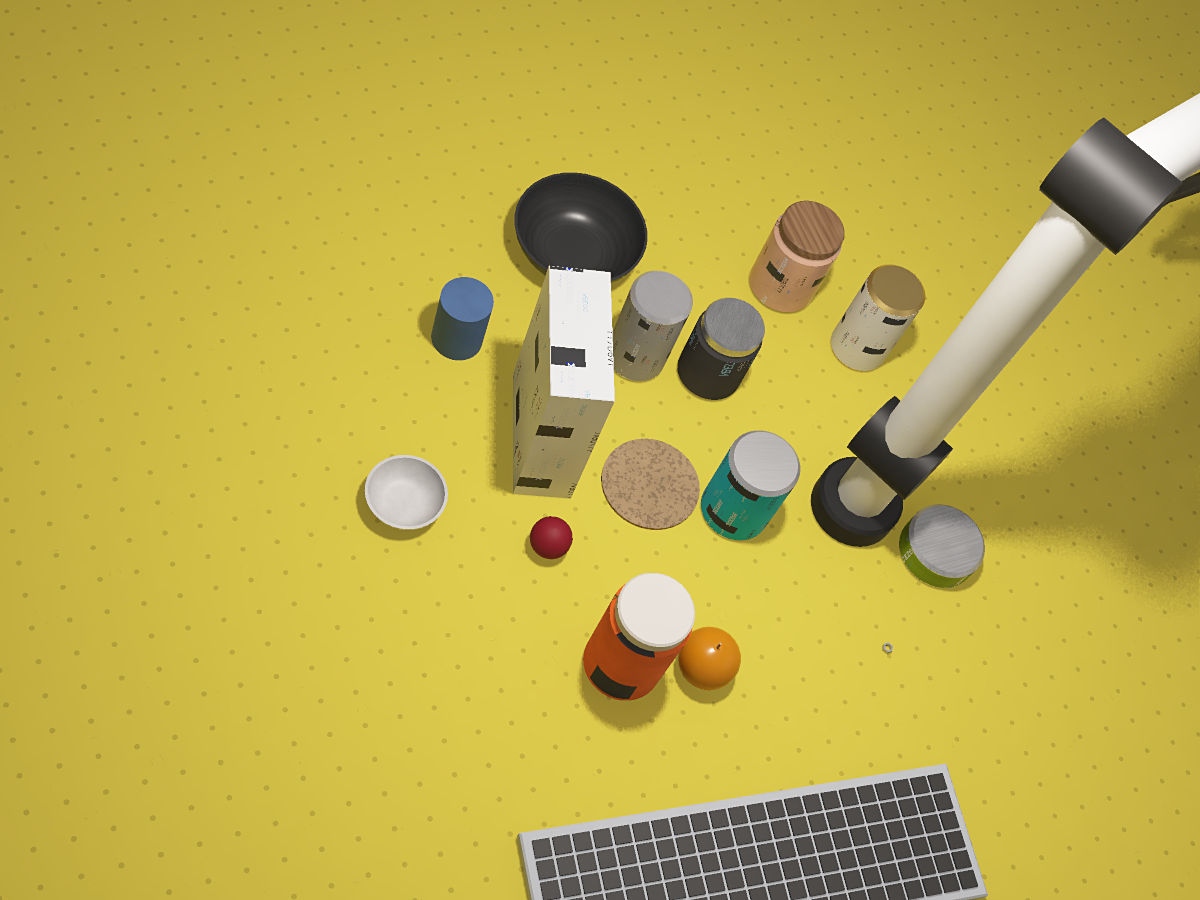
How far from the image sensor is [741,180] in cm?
186.5

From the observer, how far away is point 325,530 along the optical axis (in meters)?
1.53

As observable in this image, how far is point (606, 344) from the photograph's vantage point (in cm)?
146.7

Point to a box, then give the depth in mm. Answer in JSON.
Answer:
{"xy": [562, 382], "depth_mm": 1436}

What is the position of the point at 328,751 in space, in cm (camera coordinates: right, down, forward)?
(-24.7, 27.4, 143.2)

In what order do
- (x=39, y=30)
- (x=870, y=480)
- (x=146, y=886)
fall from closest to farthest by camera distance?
(x=146, y=886) < (x=870, y=480) < (x=39, y=30)

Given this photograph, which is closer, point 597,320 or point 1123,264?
point 597,320

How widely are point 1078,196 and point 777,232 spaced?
0.55m

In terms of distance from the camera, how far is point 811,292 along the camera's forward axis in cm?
175.6

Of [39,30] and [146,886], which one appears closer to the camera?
[146,886]

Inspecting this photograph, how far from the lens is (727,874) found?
144.2 cm

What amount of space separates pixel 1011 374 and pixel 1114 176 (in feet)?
2.18

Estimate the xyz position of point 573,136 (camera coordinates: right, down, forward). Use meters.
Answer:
(-0.031, -0.366, 1.841)

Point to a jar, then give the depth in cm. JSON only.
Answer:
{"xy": [639, 636], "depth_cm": 139.8}

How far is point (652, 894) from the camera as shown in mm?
1418

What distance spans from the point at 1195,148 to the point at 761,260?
0.58 metres

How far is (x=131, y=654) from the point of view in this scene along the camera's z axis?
1435mm

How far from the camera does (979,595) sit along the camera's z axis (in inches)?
65.49

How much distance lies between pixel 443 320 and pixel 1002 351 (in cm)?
56.9
